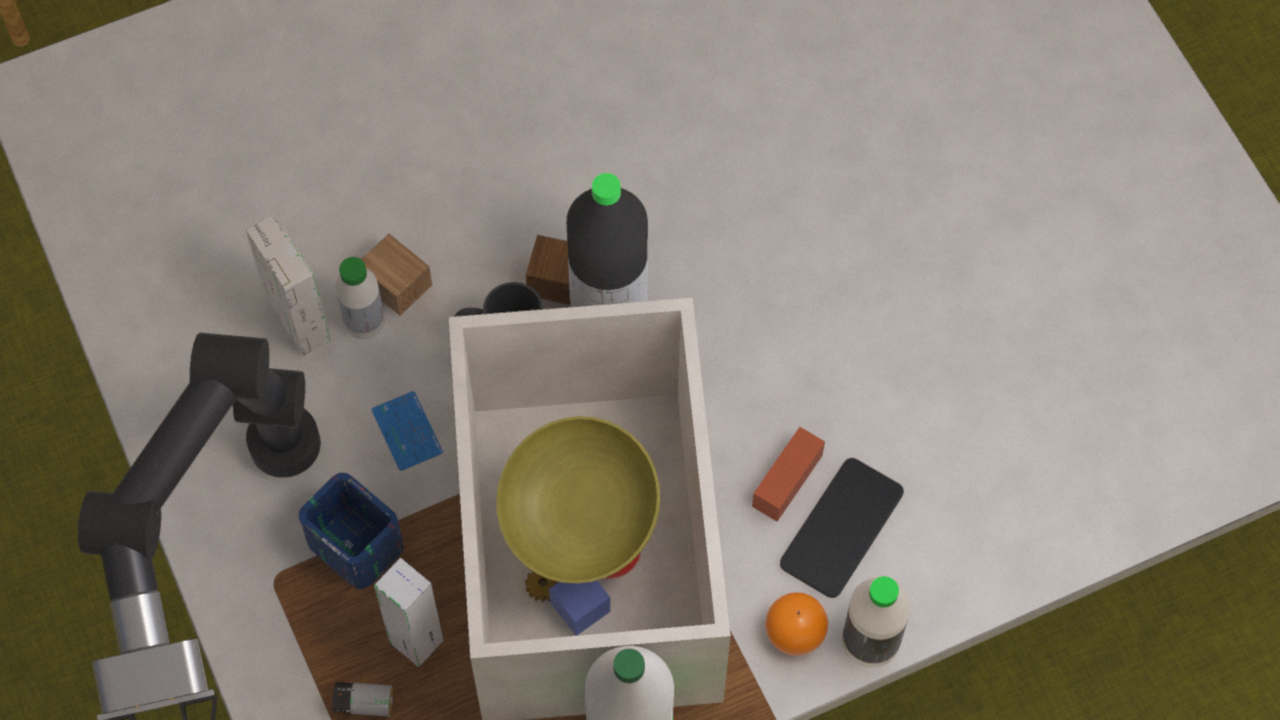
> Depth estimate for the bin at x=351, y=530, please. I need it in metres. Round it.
The picture puts the bin at x=351, y=530 at a depth of 2.7 metres.
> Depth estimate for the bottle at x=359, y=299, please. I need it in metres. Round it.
The picture puts the bottle at x=359, y=299 at a depth of 2.7 metres.
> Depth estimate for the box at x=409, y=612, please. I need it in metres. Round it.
The picture puts the box at x=409, y=612 at a depth of 2.5 metres.
